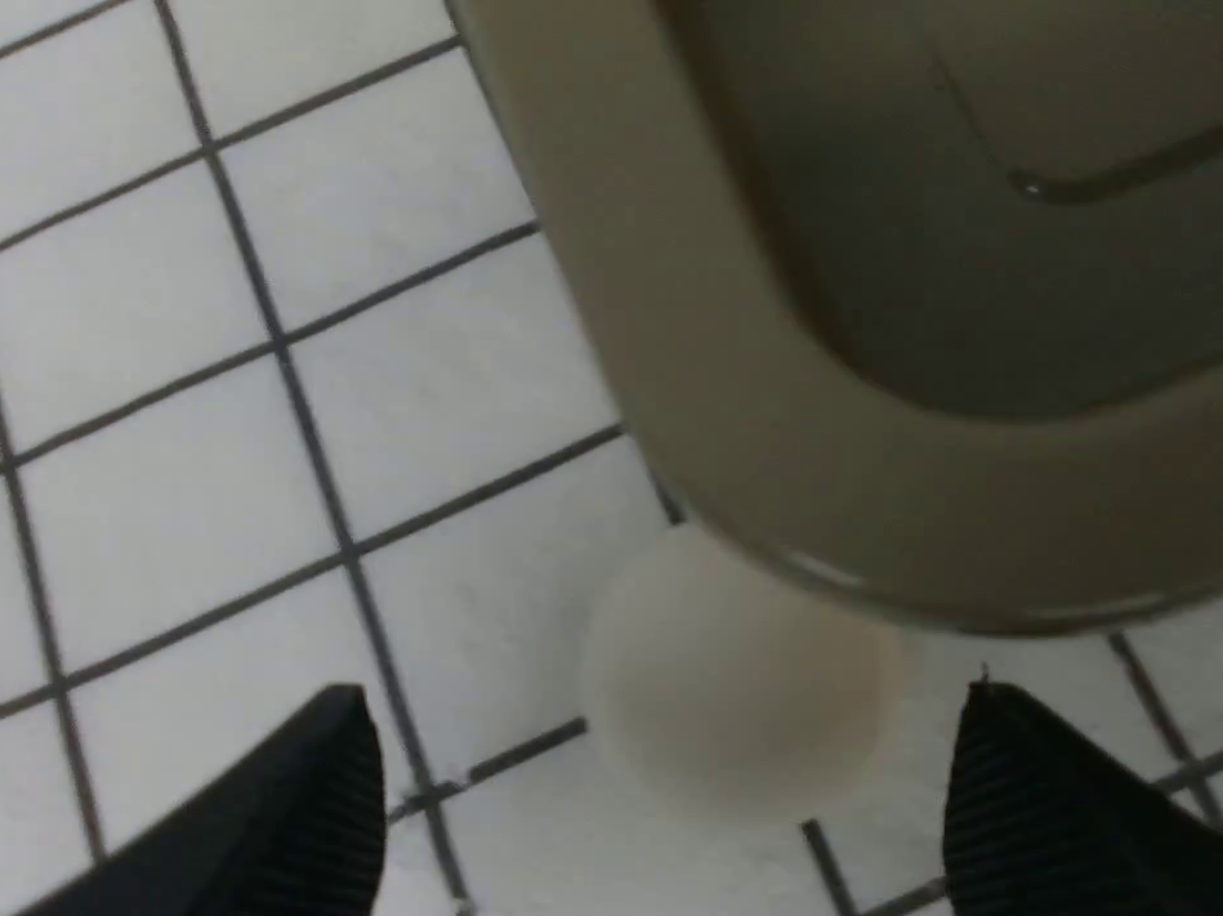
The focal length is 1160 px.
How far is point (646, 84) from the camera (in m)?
0.091
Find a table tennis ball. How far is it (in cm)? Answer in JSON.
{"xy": [741, 674], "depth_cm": 16.6}
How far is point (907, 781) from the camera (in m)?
0.160
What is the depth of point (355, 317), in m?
0.192
